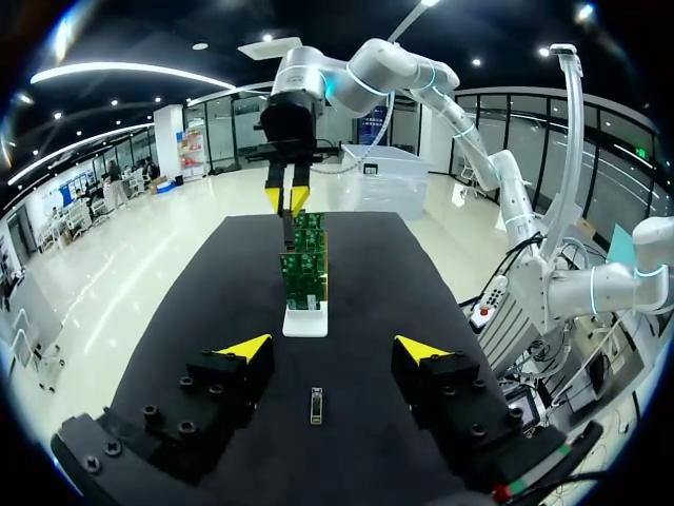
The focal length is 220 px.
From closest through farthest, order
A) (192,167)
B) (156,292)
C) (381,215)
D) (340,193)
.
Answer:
(381,215), (156,292), (340,193), (192,167)

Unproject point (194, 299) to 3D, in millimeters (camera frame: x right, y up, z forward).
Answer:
(-332, -99, 423)

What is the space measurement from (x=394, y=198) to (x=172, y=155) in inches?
233.31

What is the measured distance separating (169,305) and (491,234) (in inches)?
128.30

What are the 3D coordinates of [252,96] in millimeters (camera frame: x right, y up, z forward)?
(-2209, 4064, 4229)

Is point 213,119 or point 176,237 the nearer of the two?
point 176,237

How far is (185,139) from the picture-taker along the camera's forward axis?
4325 mm

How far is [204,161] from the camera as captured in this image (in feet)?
15.645

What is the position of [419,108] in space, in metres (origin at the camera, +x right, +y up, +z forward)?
(2.007, 3.710, 4.369)

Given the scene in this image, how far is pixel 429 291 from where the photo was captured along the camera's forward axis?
0.470 m

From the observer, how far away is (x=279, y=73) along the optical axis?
29.0 cm

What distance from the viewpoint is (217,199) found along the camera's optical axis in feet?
10.990

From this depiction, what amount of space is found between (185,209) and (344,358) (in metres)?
3.921

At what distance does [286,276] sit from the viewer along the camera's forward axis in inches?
13.16

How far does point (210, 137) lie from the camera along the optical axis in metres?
4.558

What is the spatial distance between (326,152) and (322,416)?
0.373 meters

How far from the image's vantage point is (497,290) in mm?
582

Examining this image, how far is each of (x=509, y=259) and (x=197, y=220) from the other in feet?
10.959

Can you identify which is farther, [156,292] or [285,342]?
[156,292]

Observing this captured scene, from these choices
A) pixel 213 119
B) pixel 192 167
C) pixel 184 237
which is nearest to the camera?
pixel 184 237

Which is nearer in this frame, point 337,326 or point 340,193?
point 337,326

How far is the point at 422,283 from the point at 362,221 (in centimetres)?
35.9

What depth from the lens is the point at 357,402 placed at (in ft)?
0.875
